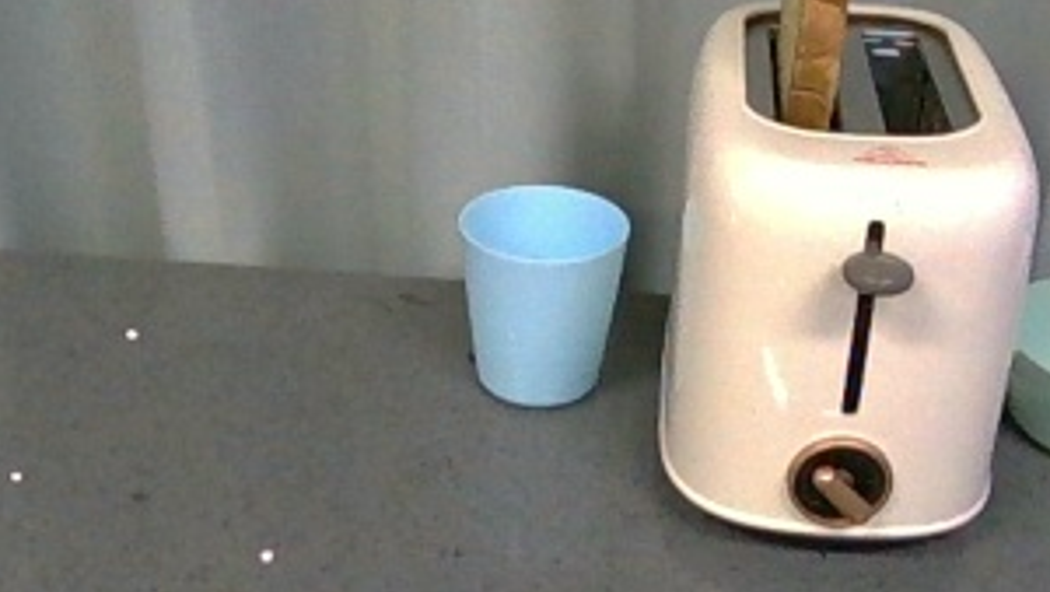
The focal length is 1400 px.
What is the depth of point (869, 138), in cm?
51.3
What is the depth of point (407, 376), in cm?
67.5
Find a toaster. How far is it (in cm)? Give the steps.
Location: (855, 253)
Edges: (681, 254), (1022, 291)
Span in pixels = sqrt((1022 - 681)^2 + (291 - 254)^2) = 343 px
Real span ≈ 12.5 cm
Distance = focal length * real span / span in pixels = 1400 * 12.5 / 343 = 51.0 cm
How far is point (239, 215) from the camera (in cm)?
75.3
